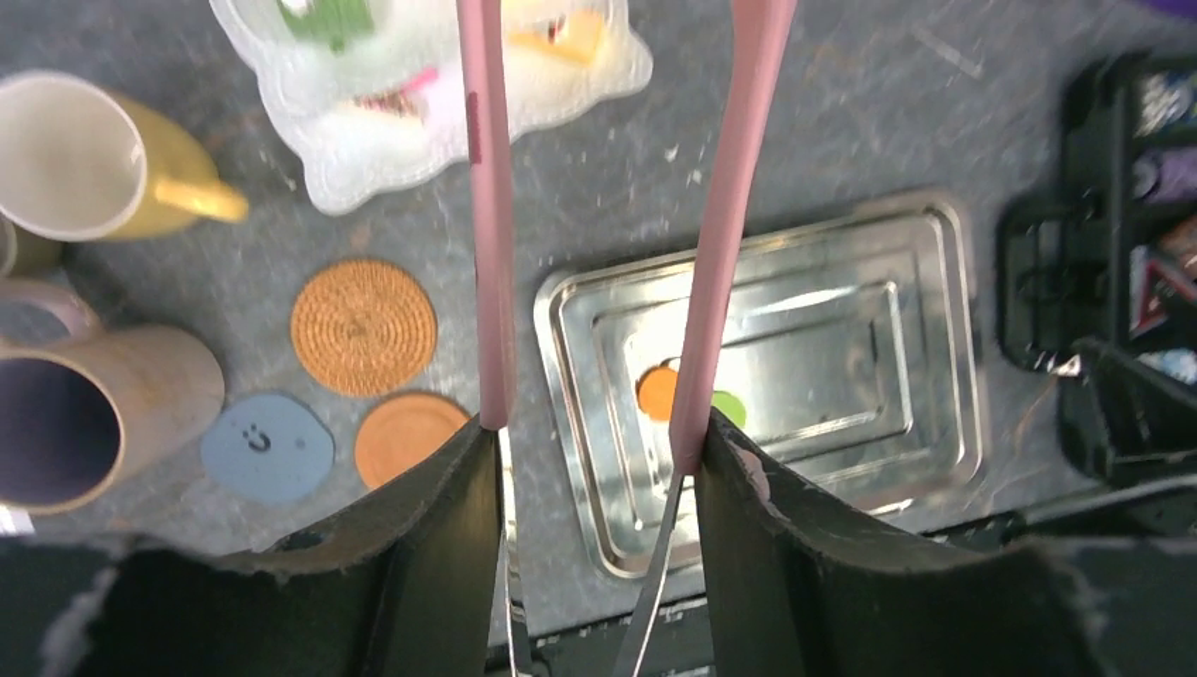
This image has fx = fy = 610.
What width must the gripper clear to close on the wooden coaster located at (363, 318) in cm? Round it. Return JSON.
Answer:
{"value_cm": 10}
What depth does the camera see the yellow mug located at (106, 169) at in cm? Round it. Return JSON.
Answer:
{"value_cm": 37}
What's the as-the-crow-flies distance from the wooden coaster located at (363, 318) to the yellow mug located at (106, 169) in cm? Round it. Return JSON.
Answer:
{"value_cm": 17}
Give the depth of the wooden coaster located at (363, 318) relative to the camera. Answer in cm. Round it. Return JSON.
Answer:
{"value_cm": 43}
